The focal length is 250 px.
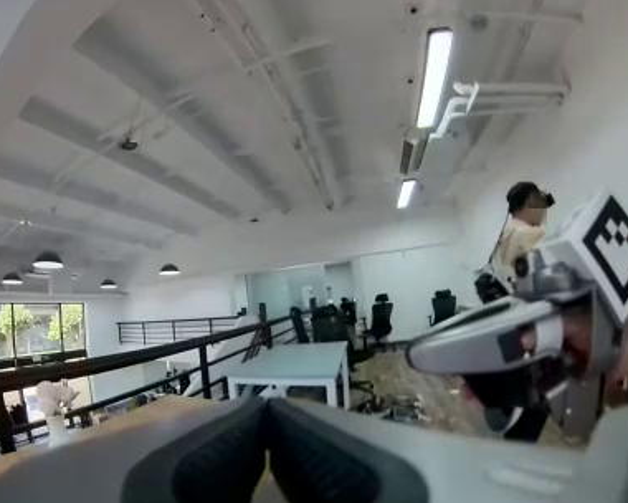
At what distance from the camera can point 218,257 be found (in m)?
6.399

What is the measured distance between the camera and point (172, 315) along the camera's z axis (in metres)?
6.002

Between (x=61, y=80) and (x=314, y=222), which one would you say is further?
(x=314, y=222)

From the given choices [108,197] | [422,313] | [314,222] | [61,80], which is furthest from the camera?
[314,222]

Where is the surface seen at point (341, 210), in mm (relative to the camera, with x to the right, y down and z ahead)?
(685, -1003, 6276)

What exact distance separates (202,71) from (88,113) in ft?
5.469

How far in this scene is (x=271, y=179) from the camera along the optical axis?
503.0 centimetres

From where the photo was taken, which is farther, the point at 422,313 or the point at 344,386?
the point at 422,313

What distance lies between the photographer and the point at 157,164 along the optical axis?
373.1cm

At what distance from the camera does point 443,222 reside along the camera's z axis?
19.170 ft

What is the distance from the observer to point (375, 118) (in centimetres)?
334.6

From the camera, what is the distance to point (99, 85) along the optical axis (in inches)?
74.61

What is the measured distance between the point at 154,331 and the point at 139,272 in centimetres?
207.9

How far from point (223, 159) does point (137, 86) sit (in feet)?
5.857

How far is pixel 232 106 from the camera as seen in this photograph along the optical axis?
2.872m

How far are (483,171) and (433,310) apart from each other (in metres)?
2.974

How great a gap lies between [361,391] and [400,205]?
3.573 meters

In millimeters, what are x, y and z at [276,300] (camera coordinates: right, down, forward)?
(-929, 1249, 6236)

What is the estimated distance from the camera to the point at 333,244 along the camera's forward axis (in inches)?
241.54

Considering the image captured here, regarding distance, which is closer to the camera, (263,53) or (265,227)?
(263,53)

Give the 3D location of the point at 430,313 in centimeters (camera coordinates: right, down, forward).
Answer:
(265.8, 134.3, 546.7)

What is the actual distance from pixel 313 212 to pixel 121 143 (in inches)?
189.57

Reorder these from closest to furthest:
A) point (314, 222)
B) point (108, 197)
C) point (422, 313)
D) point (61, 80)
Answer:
point (61, 80) < point (108, 197) < point (422, 313) < point (314, 222)
